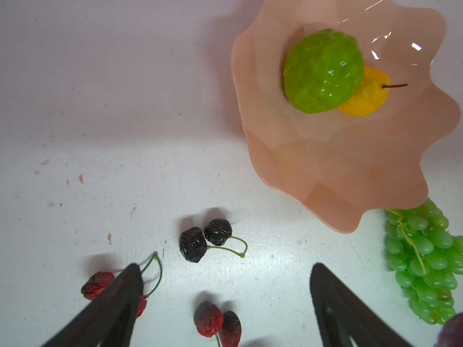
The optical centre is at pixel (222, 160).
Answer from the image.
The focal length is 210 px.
Relative to the gripper's fingertips, what are the x, y and z of the bumpy green ball? Camera axes x right, y down, z forward; units metres. Answer: (0.091, -0.130, 0.092)
